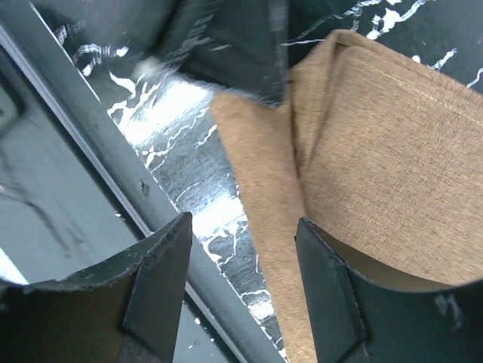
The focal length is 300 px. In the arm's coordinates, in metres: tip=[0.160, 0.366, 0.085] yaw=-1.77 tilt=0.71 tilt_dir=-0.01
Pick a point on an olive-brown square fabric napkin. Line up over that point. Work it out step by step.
Olive-brown square fabric napkin: at (370, 151)
Spot straight below the gripper: (253, 202)
Gap right in the image ≈ 0.077 m
Gap up in the image ≈ 0.032 m
Image right, in the arm's axes = (cos(yaw), sin(yaw)) = (cos(-1.77), sin(-1.77)) = (-0.198, -0.980)
Image up, in the arm's axes = (-sin(yaw), cos(yaw)) = (0.980, -0.198)
Move = gap right · image right + gap up · image up = 0.077 · (-0.198, -0.980) + 0.032 · (0.980, -0.198) = (0.016, -0.082) m
Target = tip + move = (0.160, 0.366) + (0.016, -0.082) = (0.176, 0.284) m
Distance to move = √(0.016² + (-0.082)²) = 0.084 m
Lined up already (within 0.02 m)? 0.084 ≥ 0.02, so no
